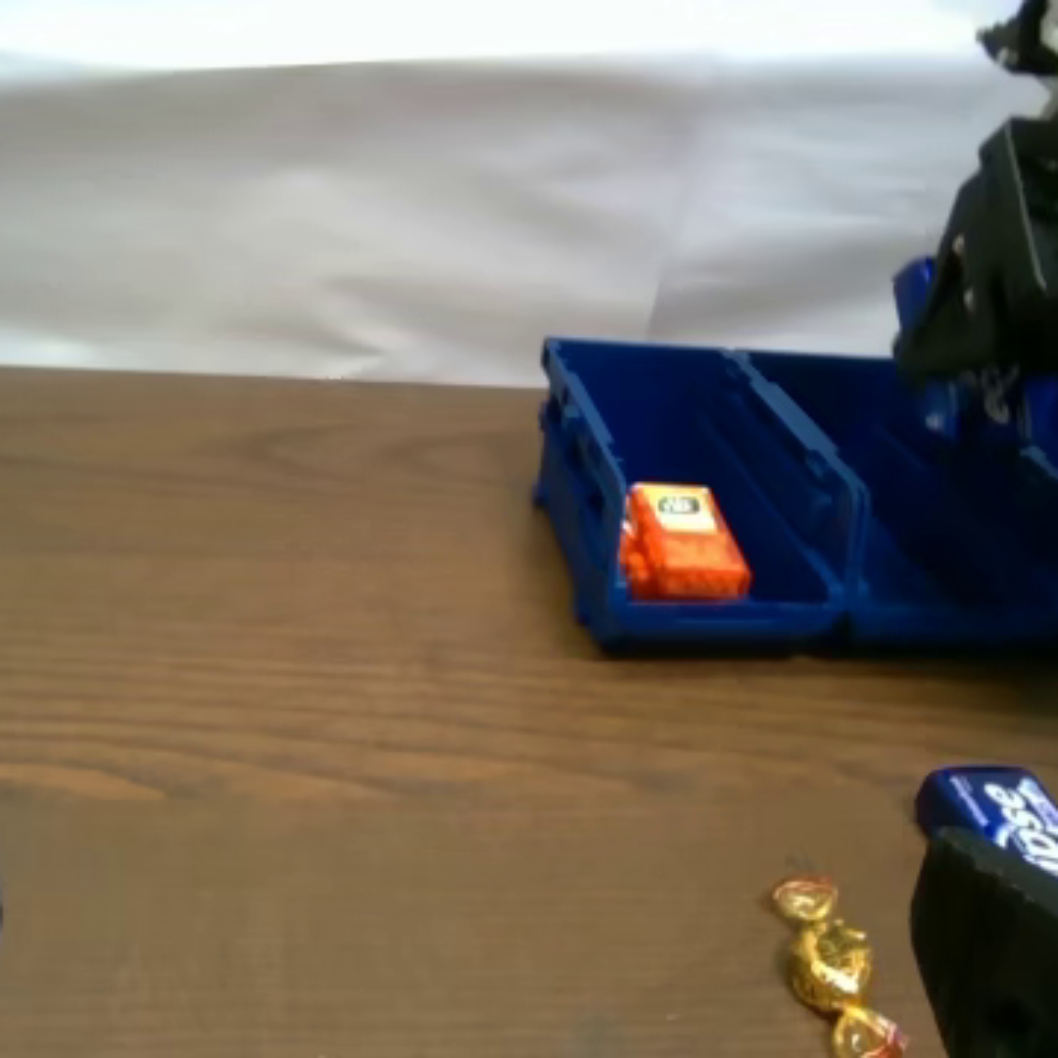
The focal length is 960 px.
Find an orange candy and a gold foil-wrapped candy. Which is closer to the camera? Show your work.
Orange candy: pixel (686, 562), depth: about 38.5 cm
Gold foil-wrapped candy: pixel (830, 953), depth: about 27.9 cm
Comparison: 27.9 < 38.5
Closer: gold foil-wrapped candy
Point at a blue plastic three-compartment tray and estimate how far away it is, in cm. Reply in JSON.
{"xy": [936, 556], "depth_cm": 46.2}
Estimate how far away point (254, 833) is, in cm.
30.8
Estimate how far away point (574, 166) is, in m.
0.551
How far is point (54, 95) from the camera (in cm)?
52.2
